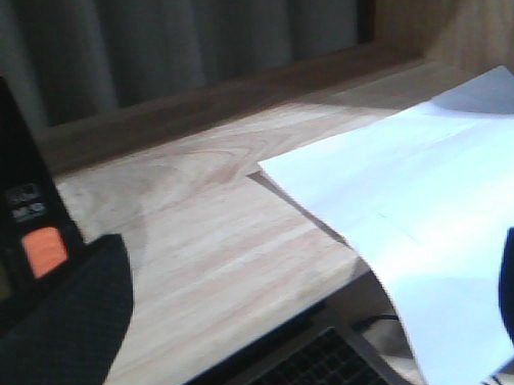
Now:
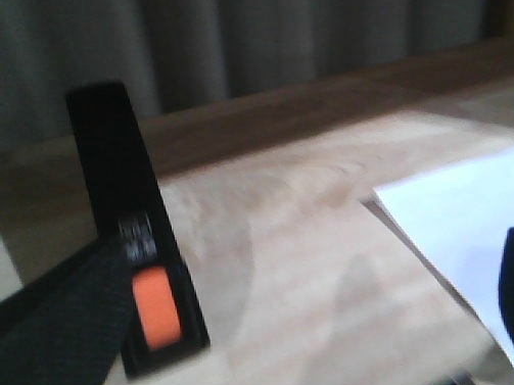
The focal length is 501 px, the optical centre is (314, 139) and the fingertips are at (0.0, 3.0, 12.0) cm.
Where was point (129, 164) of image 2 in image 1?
[14, 145]
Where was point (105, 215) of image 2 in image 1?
out of view
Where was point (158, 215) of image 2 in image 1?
[46, 186]
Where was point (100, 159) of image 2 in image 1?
out of view
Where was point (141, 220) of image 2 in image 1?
[27, 189]
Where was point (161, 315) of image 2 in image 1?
[50, 257]
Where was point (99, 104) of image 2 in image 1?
out of view
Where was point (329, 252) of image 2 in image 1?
[218, 216]
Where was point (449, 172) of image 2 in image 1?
[324, 144]
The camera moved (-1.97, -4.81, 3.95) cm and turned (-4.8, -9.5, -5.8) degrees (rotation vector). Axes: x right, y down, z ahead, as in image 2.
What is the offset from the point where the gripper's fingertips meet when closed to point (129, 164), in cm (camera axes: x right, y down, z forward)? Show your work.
Match in image 1: (14, 145)
Lens distortion: small
Corrected for the turn = (14, 145) rotated by (4.8, 9.5, 5.8) degrees = (119, 80)
Shift in y = 80 - 164 = -84 px
Pixels from centre = 80 - 139 = -59 px
Depth = (focal length · move down - pixels from centre · move ahead) / shift = (501 · (-4.81) - (-59) · 3.95) / (-84) = (-2409.81 - (-233.05)) / (-84) = -2176.76 / (-84) = 25.9 cm
Right of the camera = (x - centre x) · depth / focal length = (129 - 314) · 25.9 / 501 = -9.6 cm
Down from the camera = (y - centre y) · depth / focal length = (164 - 139) · 25.9 / 501 = 1.3 cm
Offset = (right, down, depth) - fingertips = (-9.6, 1.3, 25.9) - (0.0, 3.0, 12.0) = (-9.6, -1.7, 13.9) cm
Would closing now pinch that exact spot? no
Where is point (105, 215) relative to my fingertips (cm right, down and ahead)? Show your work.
Match in image 1: out of view, so can't triangulate
Depth ≈ 23.9 cm
Right of the camera = (x - centre x) · depth / focal length = (105 - 314) · 23.9 / 501 = -10.0 cm
Down from the camera = (y - centre y) · depth / focal length = (215 - 139) · 23.9 / 501 = 3.6 cm
Offset = (right, down, depth) - fingertips = (-10.0, 3.6, 23.9) - (0.0, 3.0, 12.0) = (-10.0, 0.6, 11.9) cm
Would closing now pinch that exact spot? no
